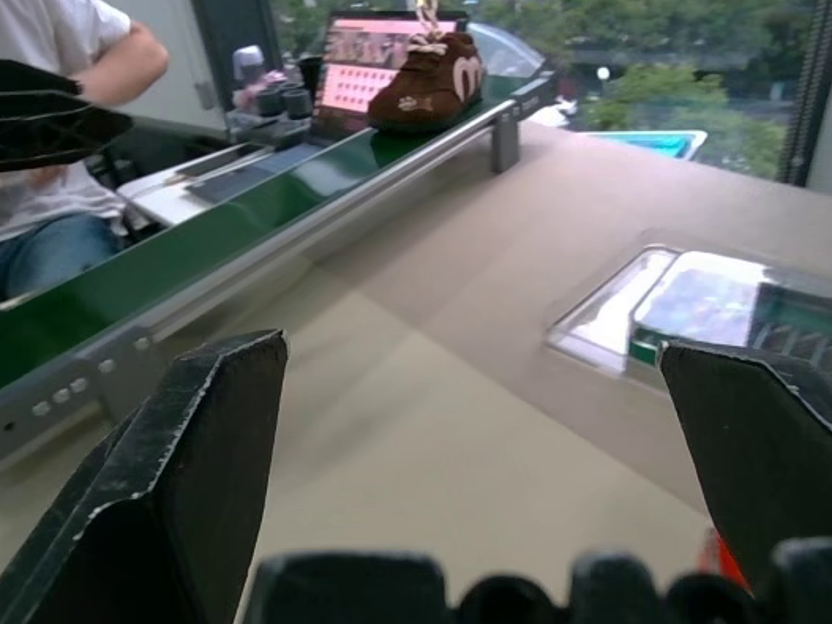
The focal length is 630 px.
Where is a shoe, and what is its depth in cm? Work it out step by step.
Position in the image: (436, 86)
Edges: (406, 62), (481, 97)
Span in pixels = sqrt((481 - 406)^2 + (97 - 62)^2) = 83 px
Actual span: about 8.9 cm
Distance from the camera = focal length * actual span / span in pixels = 630 * 8.9 / 83 = 67.6 cm
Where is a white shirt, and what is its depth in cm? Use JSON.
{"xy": [2, 5], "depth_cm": 86.0}
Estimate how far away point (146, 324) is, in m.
0.371
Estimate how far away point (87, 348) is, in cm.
34.6
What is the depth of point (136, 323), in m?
0.367
